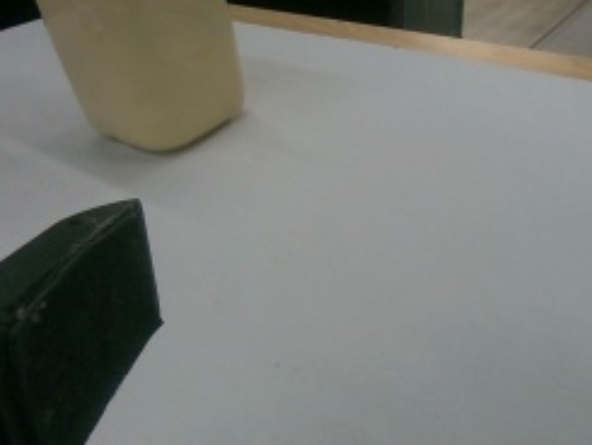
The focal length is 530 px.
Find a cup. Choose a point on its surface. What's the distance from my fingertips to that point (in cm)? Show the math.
Where the fingertips would meet: at (415, 262), depth ≈ 11.2 cm
Cup: at (131, 1), depth ≈ 26.3 cm
Ahead = object depth - fingertip depth = 26.3 - 11.2 = 15.1 cm
Right of the fingertips ≈ -13.0 cm
Down from the fingertips ≈ -12.2 cm
Distance = √(ahead² + right² + down²) = √(15.1² + (-13.0)² + (-12.2)²) = 23.4 cm
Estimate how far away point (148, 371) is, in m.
0.196
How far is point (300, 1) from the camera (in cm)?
144.1
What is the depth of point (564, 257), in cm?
23.3
